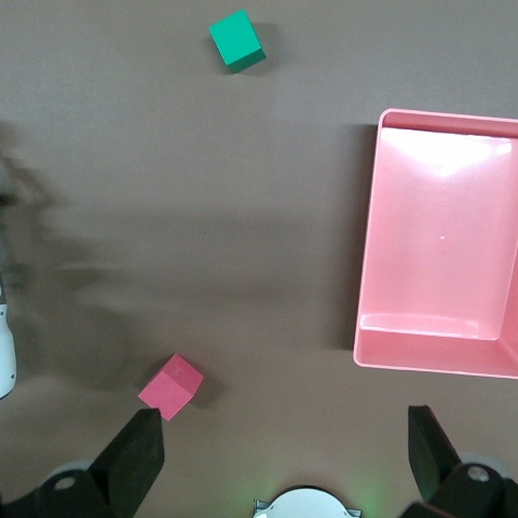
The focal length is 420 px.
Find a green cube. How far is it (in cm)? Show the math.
Location: (235, 37)
Edge pixels: (219, 51), (255, 32)
Apparent size = sqrt((255 - 219)^2 + (51 - 32)^2) = 41 px
True size ≈ 5.0 cm
Distance from the camera = focal length * true size / apparent size = 420 * 5.0 / 41 = 51.2 cm
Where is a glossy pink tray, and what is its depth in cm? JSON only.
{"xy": [475, 193], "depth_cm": 58.6}
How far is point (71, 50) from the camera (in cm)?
56.2
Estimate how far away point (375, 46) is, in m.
0.547
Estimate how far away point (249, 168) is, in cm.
59.1
